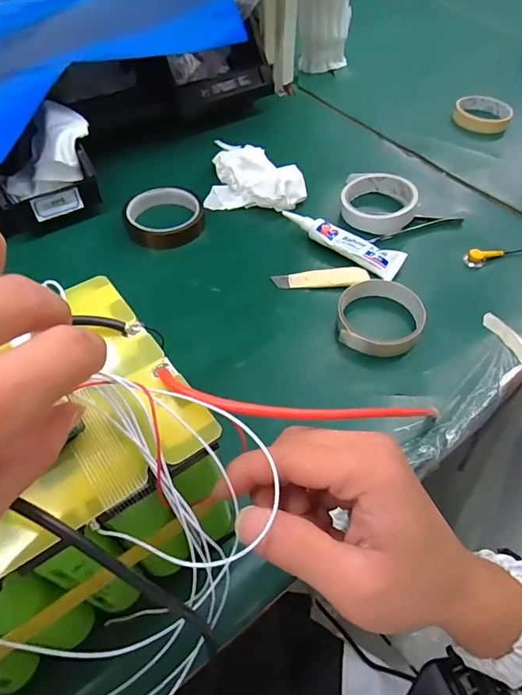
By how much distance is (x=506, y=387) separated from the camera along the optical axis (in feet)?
1.30

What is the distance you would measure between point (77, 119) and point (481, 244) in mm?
491

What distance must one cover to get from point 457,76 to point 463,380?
100.4 cm

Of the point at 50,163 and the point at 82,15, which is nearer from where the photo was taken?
the point at 50,163

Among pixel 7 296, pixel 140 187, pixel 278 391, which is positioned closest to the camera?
pixel 7 296

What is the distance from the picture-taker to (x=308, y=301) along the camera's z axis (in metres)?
0.47

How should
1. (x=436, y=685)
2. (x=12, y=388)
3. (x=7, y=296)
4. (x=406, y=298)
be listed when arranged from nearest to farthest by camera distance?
(x=12, y=388) < (x=7, y=296) < (x=436, y=685) < (x=406, y=298)

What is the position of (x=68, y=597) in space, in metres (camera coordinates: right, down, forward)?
(-0.096, 0.126, 0.233)

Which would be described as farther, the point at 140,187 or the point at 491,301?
the point at 140,187

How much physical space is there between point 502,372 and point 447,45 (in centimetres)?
105.5

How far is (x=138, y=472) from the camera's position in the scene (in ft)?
0.69

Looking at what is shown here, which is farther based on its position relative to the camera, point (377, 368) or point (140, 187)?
point (140, 187)

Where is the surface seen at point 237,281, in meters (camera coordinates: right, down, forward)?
(-0.024, -0.071, 0.490)

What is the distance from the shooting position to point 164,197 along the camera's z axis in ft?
1.77

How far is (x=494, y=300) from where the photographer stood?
45.3cm

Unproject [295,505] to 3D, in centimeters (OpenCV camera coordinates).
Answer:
(1.8, 8.3, 23.7)

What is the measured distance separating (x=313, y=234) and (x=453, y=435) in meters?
0.27

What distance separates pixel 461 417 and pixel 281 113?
1.758 feet

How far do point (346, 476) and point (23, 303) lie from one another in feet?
0.46

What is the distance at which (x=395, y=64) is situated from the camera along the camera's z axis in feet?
4.25

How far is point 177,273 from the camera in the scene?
1.644 feet

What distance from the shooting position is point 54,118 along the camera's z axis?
1.754 ft

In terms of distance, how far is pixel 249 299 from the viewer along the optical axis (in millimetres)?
470
